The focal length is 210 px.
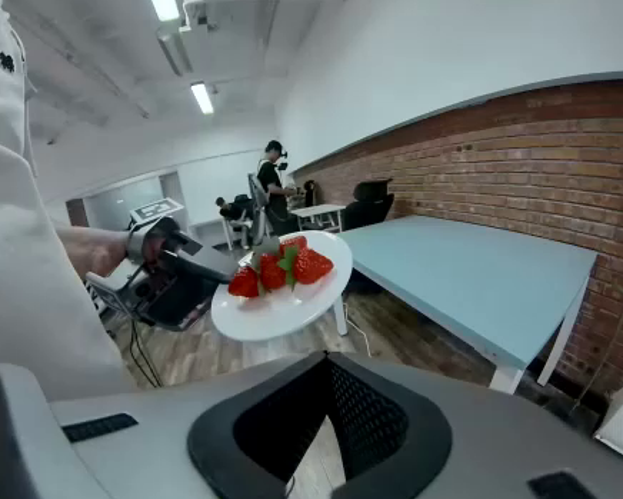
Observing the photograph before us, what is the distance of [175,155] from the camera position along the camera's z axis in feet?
13.88

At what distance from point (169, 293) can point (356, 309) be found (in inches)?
67.50

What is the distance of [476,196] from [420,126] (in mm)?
614

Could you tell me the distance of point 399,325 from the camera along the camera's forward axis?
4.856 ft

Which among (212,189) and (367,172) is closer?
(367,172)

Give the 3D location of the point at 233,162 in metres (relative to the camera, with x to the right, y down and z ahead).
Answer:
(-1.793, -1.974, 4.634)

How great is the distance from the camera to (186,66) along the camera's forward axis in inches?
78.38

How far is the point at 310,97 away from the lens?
2.52m

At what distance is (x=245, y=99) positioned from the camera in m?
3.85

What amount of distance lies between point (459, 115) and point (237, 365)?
2098 millimetres

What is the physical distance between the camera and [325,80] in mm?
2050

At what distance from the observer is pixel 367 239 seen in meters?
1.15

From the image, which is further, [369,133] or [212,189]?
[212,189]

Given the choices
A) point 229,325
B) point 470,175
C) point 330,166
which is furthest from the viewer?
point 330,166

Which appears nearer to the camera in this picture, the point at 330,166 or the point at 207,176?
the point at 330,166

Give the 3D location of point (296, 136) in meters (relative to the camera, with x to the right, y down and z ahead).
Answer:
(-0.280, -1.954, 3.502)

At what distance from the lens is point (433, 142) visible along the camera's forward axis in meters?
1.17

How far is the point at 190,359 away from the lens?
1476 mm

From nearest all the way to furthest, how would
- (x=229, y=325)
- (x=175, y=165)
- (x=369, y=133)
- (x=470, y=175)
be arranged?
(x=229, y=325) < (x=470, y=175) < (x=369, y=133) < (x=175, y=165)

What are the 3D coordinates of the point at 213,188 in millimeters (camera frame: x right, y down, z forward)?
(-2245, -1389, 4664)

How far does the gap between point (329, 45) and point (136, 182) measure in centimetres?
488.2

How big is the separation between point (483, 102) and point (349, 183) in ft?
5.67

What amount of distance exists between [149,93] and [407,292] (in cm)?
477.0
